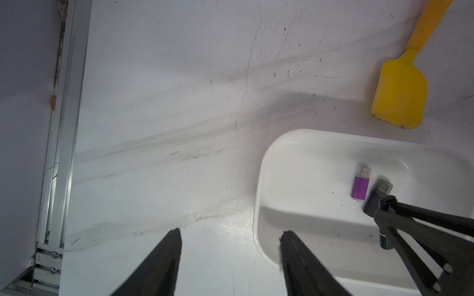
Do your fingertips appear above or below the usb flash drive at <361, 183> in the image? Below.
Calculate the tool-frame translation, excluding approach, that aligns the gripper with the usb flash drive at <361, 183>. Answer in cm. 18.8 cm to the right; 6.9 cm down.
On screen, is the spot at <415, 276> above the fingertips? No.
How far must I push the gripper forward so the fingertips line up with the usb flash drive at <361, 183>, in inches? 5.2 in.
